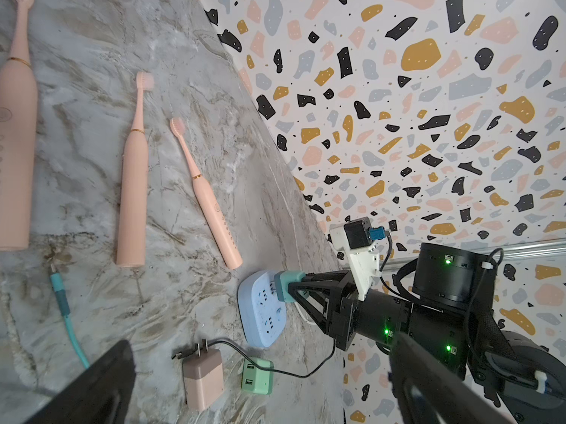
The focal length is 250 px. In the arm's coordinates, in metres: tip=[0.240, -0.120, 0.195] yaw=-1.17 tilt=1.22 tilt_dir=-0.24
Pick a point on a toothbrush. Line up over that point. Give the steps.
Toothbrush: pixel (203, 191)
Where the gripper would land: (41, 335)
Offset right in the image ≈ 0.134 m
Offset up in the image ≈ 0.160 m
Image right, in the arm's axes = (cos(yaw), sin(yaw)) = (cos(-1.17), sin(-1.17)) = (0.390, -0.921)
Image up, in the arm's axes = (-sin(yaw), cos(yaw)) = (0.921, 0.390)
Move = offset right × image right + offset up × image up = 0.134 × (0.390, -0.921) + 0.160 × (0.921, 0.390) = (0.200, -0.061) m
Goal = tip + move = (0.240, -0.120) + (0.200, -0.061) = (0.440, -0.181) m
Length of the move = √(0.200² + (-0.061)²) = 0.209 m
Lined up to begin with (within 0.02 m)? 0.209 ≥ 0.02, so no
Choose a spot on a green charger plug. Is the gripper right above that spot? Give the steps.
Green charger plug: pixel (256, 379)
Where the gripper would land: (41, 335)
Offset right in the image ≈ 0.255 m
Offset up in the image ≈ -0.062 m
Image right, in the arm's axes = (cos(yaw), sin(yaw)) = (cos(-1.17), sin(-1.17)) = (0.390, -0.921)
Image up, in the arm's axes = (-sin(yaw), cos(yaw)) = (0.921, 0.390)
Move = offset right × image right + offset up × image up = 0.255 × (0.390, -0.921) + (-0.062) × (0.921, 0.390) = (0.042, -0.259) m
Goal = tip + move = (0.240, -0.120) + (0.042, -0.259) = (0.282, -0.379) m
Length of the move = √(0.042² + (-0.259)²) = 0.262 m
Lined up (within 0.02 m)? 0.262 ≥ 0.02, so no
